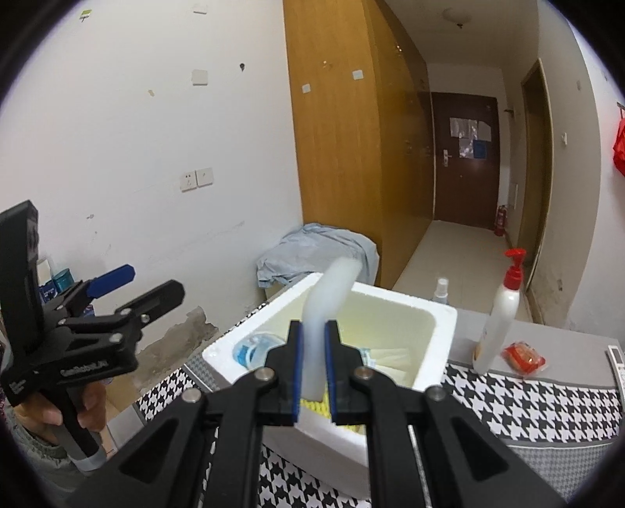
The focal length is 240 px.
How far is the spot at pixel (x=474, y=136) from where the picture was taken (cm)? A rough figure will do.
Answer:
Around 250 cm
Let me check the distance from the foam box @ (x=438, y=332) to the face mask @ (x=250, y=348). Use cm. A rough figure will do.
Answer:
Around 16 cm
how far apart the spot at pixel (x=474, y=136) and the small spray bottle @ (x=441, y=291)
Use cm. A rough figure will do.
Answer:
Around 361 cm
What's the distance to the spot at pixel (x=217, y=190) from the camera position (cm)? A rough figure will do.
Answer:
Around 109 cm
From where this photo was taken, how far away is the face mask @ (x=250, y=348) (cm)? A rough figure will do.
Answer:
Around 19 cm
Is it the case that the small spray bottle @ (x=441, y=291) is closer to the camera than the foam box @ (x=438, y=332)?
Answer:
No
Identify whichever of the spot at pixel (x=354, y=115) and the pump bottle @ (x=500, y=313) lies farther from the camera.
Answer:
The spot at pixel (x=354, y=115)
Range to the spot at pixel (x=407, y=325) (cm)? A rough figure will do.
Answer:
Around 23 cm
